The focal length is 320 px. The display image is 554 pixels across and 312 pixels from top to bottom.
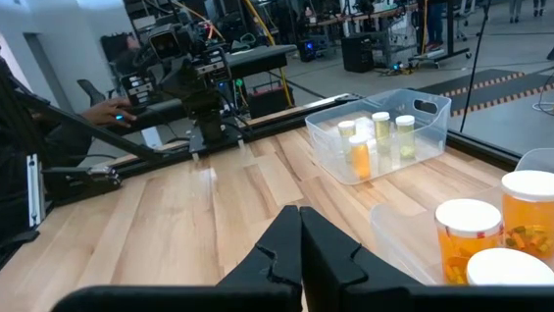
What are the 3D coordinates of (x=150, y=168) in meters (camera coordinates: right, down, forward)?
(-0.290, 0.028, 0.722)

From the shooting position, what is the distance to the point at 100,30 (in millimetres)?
4505

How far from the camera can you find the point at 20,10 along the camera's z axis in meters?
4.108

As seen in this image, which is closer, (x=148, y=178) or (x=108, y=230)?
(x=108, y=230)

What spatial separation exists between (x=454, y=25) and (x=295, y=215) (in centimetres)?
539.9

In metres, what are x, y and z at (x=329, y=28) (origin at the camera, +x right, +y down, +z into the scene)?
(0.892, -2.145, 5.450)

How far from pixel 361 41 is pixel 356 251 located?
4.840m

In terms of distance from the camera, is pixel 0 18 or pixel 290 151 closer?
pixel 290 151

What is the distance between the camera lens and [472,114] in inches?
114.23

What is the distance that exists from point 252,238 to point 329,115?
29.6cm

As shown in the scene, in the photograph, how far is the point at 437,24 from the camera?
4.257m

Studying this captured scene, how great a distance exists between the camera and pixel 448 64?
13.703ft

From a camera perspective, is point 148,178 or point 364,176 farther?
point 148,178

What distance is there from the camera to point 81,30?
4.433 m

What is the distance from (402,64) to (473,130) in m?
1.925

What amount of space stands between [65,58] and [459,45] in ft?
18.250

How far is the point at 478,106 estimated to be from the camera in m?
3.015

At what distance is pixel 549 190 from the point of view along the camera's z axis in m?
0.260

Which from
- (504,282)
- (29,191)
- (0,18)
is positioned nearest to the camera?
(504,282)

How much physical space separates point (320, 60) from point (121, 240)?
216.59 inches

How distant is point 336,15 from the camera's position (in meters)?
4.764

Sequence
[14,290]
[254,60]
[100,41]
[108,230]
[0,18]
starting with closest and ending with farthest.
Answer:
[14,290] < [108,230] < [254,60] < [0,18] < [100,41]

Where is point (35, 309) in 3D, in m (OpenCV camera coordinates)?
(-0.290, 0.184, 0.369)
